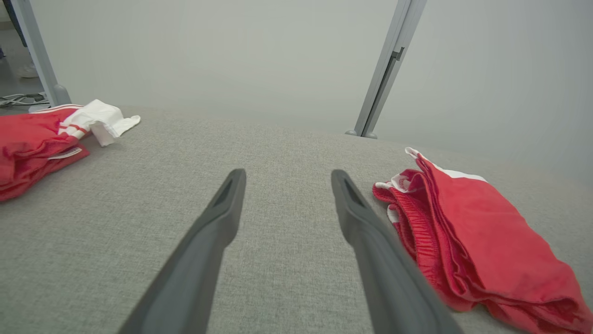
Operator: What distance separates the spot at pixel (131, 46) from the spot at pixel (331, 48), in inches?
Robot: 22.0 in
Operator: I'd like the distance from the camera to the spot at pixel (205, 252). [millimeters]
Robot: 66 mm
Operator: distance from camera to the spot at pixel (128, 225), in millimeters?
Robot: 202 mm
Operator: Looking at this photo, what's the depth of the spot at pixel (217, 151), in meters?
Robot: 0.312 m
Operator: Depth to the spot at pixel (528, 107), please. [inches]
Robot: 25.6 in
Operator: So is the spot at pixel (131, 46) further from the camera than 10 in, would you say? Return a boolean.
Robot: true
